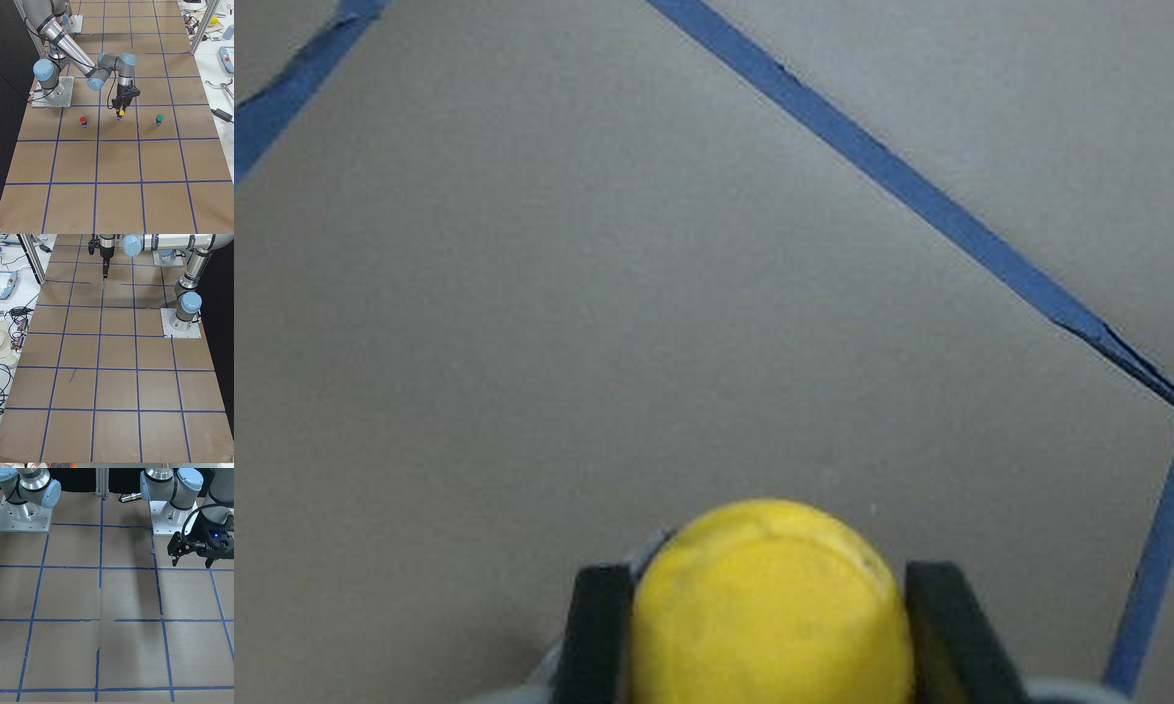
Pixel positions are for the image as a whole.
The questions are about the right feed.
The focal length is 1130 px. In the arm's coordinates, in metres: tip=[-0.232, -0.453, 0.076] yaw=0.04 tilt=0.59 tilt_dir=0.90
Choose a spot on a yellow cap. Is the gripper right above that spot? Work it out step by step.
Yellow cap: pixel (771, 666)
Spot straight below the gripper: (765, 634)
Error right in the picture ≈ -0.007 m
Error up in the picture ≈ -0.004 m
Picture right, in the arm's axes = (cos(yaw), sin(yaw)) = (cos(0.04), sin(0.04)) = (0.999, 0.040)
Picture up, in the arm's axes = (-sin(yaw), cos(yaw)) = (-0.040, 0.999)
Move = error right · picture right + error up · picture up = -0.007 · (0.999, 0.040) + (-0.004) · (-0.040, 0.999) = (-0.007, -0.004) m
Goal = tip + move = (-0.232, -0.453) + (-0.007, -0.004) = (-0.239, -0.457) m
Distance to move = √((-0.007)² + (-0.004)²) = 0.008 m
Lined up (within 0.02 m)? 0.008 < 0.02, so yes
